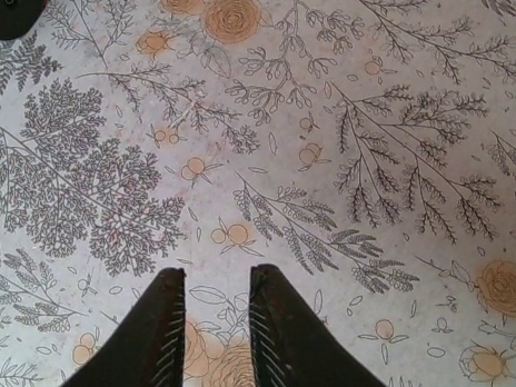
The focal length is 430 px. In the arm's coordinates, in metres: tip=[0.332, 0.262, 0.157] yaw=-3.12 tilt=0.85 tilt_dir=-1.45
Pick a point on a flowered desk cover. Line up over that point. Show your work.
Flowered desk cover: pixel (297, 70)
Going straight down, the gripper lands at: (248, 300)
Gap right in the picture ≈ 0.037 m
Gap up in the picture ≈ 0.135 m
Picture right, in the arm's axes = (cos(yaw), sin(yaw)) = (cos(-3.12), sin(-3.12)) = (-1.000, -0.022)
Picture up, in the arm's axes = (-sin(yaw), cos(yaw)) = (0.022, -1.000)
Move = gap right × picture right + gap up × picture up = 0.037 × (-1.000, -0.022) + 0.135 × (0.022, -1.000) = (-0.034, -0.136) m
New position = tip + move = (0.332, 0.262) + (-0.034, -0.136) = (0.298, 0.126) m
Length of the move = √((-0.034)² + (-0.136)²) = 0.140 m
Lined up before moving (within 0.02 m)? 0.140 ≥ 0.02, so no
